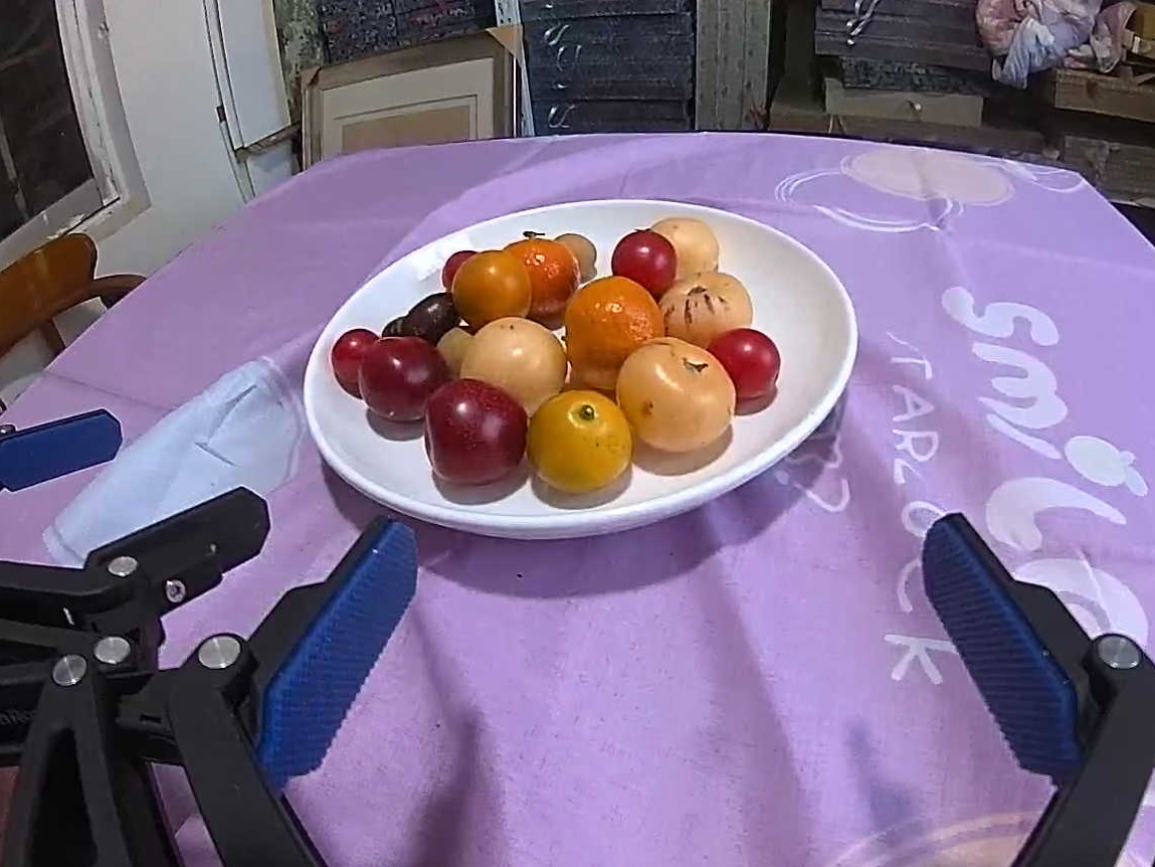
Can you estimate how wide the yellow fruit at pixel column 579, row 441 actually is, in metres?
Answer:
0.038
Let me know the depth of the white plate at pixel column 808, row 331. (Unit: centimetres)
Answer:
28.6
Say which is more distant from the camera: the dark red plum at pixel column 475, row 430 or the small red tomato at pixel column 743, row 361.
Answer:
small red tomato
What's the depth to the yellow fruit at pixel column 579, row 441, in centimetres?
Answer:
20.8
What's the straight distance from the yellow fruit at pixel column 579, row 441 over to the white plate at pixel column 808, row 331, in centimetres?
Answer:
13.0
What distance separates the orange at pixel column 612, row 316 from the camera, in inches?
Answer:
10.0
